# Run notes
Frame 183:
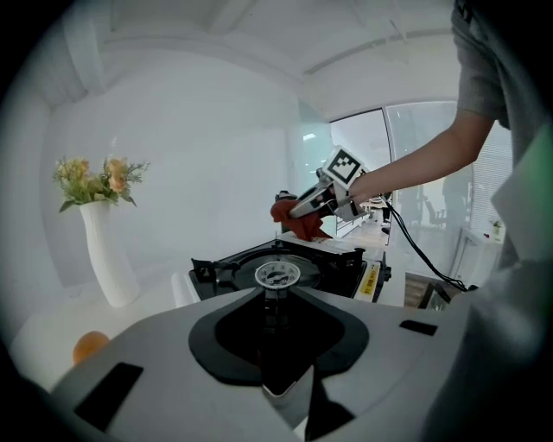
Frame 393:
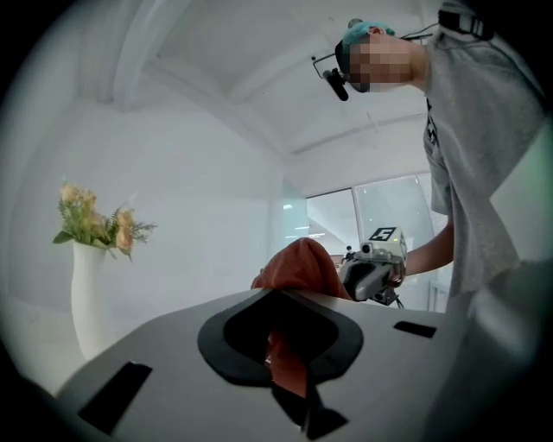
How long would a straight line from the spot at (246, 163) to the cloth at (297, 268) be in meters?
1.489
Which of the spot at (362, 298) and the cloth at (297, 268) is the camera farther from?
spot at (362, 298)
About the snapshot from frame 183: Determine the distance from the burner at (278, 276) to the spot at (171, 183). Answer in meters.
0.901
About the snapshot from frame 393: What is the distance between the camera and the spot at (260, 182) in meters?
1.495
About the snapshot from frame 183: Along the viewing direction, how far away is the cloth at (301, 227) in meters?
0.311
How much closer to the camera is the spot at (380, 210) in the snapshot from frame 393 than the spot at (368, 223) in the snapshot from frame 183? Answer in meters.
1.688
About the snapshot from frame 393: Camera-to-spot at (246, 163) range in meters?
1.371
